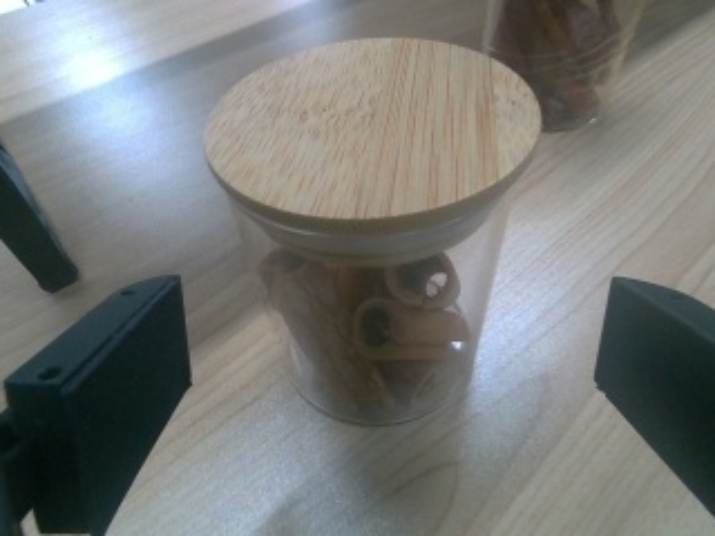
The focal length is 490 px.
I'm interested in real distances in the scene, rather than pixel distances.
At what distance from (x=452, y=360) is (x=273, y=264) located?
0.189 ft

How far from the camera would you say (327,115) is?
98mm

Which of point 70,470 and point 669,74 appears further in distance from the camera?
point 669,74

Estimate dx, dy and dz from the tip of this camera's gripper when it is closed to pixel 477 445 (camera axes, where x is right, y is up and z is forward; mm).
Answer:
(26, -43, 24)

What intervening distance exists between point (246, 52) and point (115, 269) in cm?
18.9

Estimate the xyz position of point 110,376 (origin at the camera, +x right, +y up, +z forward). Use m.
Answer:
(-0.036, -0.016, 0.069)

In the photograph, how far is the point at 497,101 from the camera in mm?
97

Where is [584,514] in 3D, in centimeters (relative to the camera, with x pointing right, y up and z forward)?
(5.8, -6.3, 12.4)

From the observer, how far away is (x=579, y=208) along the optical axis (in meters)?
0.20

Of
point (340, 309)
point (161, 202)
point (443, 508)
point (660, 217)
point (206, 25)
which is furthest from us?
point (206, 25)

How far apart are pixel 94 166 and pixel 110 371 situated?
0.682 ft

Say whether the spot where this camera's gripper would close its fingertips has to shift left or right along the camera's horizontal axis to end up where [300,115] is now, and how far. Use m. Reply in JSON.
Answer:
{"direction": "left", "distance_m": 0.020}

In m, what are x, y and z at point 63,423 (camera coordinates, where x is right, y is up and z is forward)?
(-0.037, -0.020, 0.060)

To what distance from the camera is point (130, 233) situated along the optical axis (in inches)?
8.10

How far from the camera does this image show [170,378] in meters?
0.09

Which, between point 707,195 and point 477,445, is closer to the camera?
point 477,445

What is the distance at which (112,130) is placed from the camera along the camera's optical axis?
26.2 centimetres

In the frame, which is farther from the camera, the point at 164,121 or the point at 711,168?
the point at 164,121

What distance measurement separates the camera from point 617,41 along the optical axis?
8.18 inches

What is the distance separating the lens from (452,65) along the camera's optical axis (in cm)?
10.8

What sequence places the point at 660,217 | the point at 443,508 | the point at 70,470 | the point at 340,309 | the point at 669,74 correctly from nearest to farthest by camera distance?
the point at 70,470
the point at 340,309
the point at 443,508
the point at 660,217
the point at 669,74

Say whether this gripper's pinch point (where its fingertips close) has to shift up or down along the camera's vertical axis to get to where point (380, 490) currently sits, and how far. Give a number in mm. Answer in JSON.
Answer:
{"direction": "down", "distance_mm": 53}

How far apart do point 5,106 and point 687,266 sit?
0.36m

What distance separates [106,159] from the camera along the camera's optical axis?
24.4 cm

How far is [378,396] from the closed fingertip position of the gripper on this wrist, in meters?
0.03

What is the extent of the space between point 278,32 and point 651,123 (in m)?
0.24
